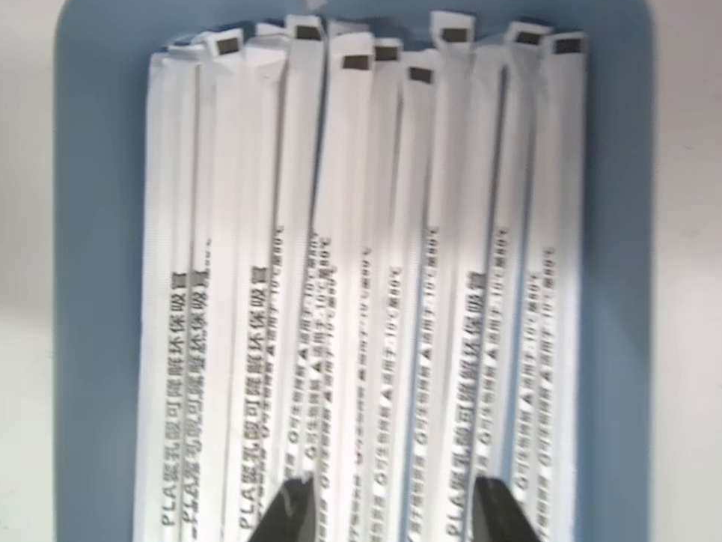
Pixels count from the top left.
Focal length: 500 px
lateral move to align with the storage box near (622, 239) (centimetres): right 8
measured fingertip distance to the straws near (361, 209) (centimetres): 10
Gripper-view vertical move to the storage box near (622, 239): up
